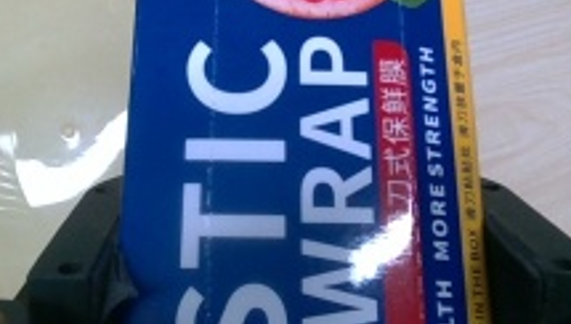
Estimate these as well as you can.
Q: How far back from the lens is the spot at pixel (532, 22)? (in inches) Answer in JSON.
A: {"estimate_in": 17.0}
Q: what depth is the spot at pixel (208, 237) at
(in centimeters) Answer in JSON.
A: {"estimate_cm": 8.3}
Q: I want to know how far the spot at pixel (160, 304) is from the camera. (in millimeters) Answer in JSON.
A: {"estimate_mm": 80}
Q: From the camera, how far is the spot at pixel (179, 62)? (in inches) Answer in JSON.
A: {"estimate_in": 3.6}
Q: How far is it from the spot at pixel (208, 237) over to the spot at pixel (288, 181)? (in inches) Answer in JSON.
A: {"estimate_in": 0.6}
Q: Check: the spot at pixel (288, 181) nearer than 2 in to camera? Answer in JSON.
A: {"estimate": false}
